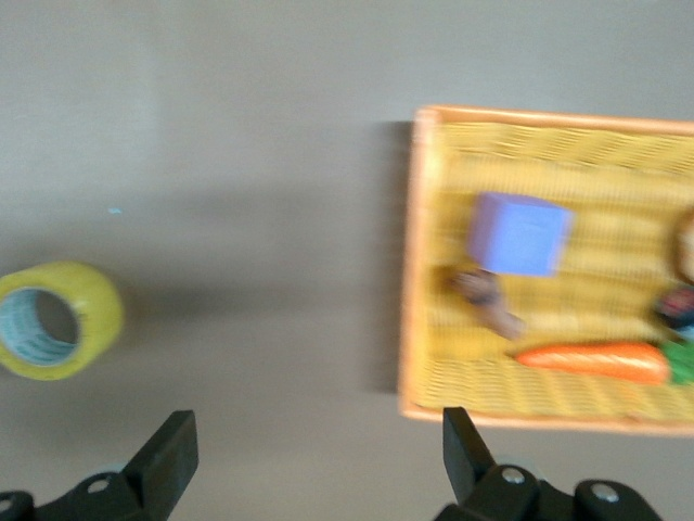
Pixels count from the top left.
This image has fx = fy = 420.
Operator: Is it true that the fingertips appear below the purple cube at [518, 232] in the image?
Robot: yes
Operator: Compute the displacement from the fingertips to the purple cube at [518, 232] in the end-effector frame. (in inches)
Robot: 6.2 inches right, 2.4 inches up and 8.0 inches forward
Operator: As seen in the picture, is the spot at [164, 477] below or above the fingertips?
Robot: below
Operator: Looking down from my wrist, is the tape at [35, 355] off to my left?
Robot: yes
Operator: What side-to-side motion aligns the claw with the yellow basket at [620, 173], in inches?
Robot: 10.8 inches right
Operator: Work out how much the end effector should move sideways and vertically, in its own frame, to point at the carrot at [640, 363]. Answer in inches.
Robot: 12.0 inches right and 2.8 inches down
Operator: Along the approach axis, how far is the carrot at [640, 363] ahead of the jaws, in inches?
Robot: roughly 9.6 inches
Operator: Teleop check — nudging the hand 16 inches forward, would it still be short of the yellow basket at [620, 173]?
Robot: no
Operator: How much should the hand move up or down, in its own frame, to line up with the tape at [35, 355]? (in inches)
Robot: 2.4 inches down
